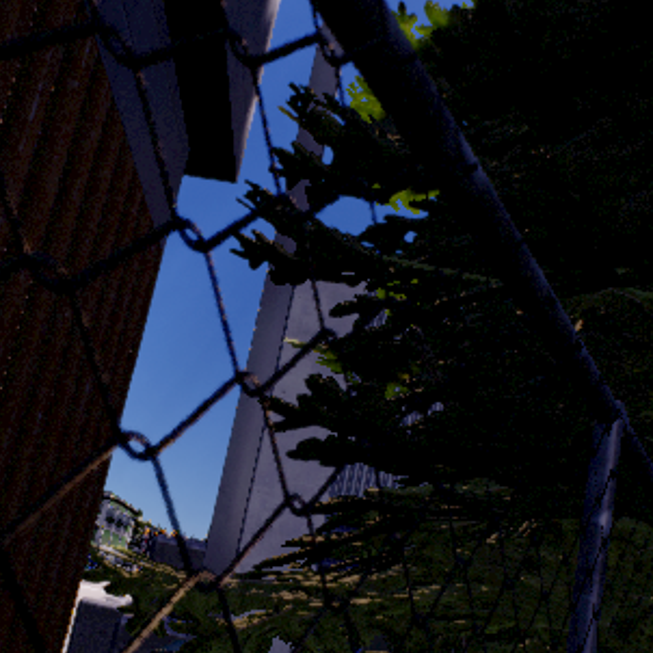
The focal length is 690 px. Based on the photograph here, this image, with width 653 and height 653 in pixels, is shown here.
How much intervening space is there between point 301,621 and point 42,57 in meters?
2.50

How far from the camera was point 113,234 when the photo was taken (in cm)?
224

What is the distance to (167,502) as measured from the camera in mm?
320

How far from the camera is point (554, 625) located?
215 centimetres

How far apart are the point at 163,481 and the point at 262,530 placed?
0.09m

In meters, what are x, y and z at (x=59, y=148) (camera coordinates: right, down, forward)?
(-0.67, -0.43, 1.73)

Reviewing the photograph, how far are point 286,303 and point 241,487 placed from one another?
114 cm

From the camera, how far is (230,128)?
117 inches

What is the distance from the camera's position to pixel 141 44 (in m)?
2.27

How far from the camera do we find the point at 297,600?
324 cm

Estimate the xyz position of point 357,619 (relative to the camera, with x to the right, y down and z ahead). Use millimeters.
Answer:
(144, 1404, 3161)

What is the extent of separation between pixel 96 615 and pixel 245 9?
8108 mm

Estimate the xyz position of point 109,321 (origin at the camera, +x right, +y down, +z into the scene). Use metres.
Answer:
(-0.75, -0.01, 2.31)

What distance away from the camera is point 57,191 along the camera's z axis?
175cm

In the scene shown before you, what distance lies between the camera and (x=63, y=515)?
2099mm

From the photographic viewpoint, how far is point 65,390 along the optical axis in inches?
77.9
